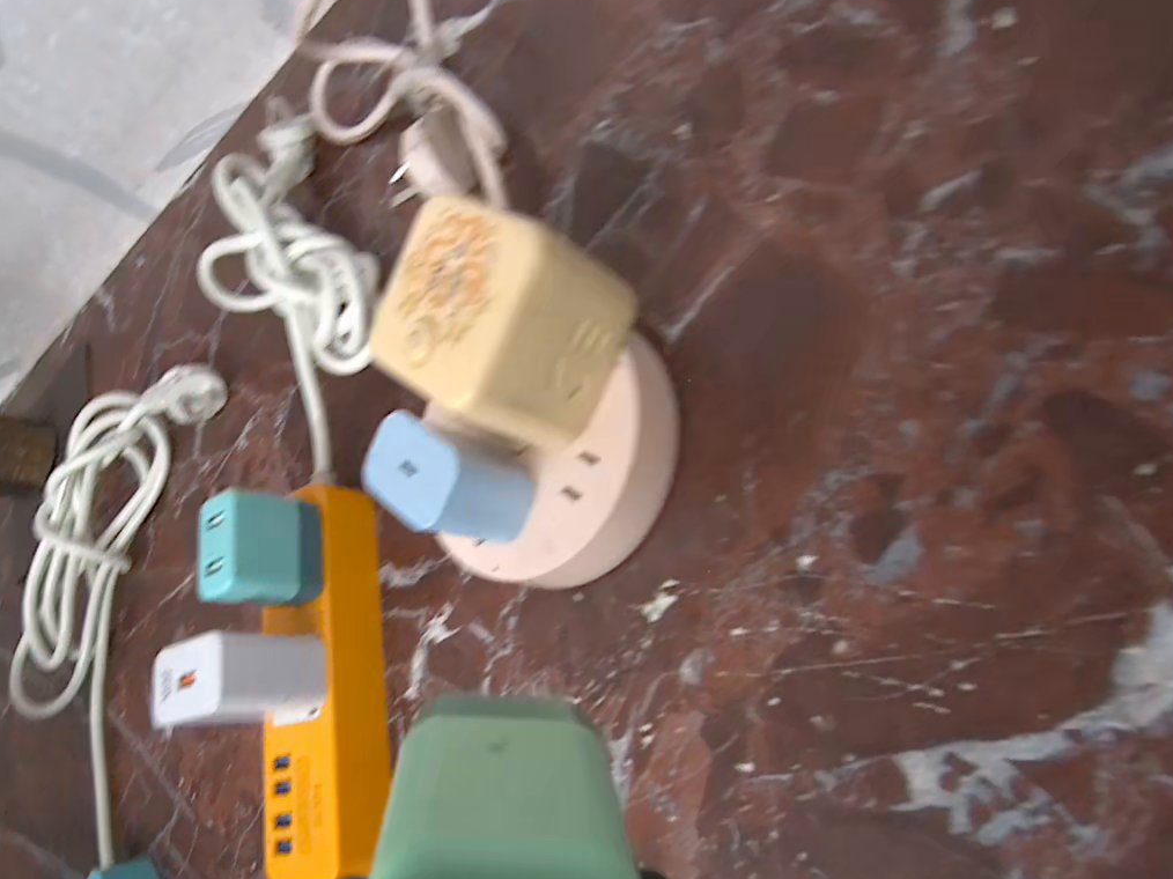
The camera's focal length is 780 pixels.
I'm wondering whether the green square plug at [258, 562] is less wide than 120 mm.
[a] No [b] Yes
b
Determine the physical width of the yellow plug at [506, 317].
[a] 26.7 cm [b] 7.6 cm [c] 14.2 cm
b
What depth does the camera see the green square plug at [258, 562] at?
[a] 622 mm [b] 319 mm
b
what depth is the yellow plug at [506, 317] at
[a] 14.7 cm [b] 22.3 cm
b
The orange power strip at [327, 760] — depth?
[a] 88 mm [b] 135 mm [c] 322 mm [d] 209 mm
c
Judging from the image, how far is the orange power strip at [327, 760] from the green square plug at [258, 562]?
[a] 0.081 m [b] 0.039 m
a
